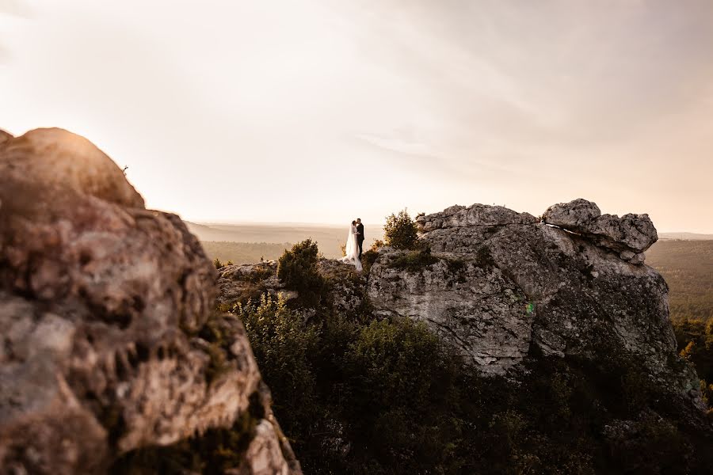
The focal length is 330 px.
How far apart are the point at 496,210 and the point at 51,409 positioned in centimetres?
2269

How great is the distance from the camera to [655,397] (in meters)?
16.8

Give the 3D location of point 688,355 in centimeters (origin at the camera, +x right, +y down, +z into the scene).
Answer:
(3511, 1254, 3472)

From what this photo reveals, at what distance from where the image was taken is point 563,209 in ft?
69.0

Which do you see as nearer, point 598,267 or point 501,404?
point 501,404

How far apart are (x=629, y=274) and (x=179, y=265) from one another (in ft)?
79.5

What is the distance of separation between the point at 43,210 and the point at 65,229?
29 cm

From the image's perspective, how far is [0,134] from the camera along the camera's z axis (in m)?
4.50

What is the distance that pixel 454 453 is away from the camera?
1245 centimetres

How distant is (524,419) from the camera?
14820mm

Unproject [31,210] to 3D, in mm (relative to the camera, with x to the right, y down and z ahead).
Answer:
(-3352, -274, 3379)

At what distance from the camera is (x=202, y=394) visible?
3947 mm

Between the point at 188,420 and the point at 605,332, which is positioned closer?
the point at 188,420

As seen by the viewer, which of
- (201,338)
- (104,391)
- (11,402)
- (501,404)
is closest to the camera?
(11,402)

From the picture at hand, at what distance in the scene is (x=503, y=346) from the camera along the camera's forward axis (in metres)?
16.9

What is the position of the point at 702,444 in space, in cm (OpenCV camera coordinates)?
(1668, 999, 1581)

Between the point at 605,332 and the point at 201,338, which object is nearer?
the point at 201,338

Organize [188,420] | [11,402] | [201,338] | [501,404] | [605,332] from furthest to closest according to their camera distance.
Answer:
[605,332] → [501,404] → [201,338] → [188,420] → [11,402]

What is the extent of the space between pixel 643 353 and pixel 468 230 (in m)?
11.4

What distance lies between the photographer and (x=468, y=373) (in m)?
16.3

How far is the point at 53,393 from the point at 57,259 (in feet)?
4.44

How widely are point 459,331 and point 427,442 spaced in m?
6.55

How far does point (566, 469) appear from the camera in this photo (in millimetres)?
13086
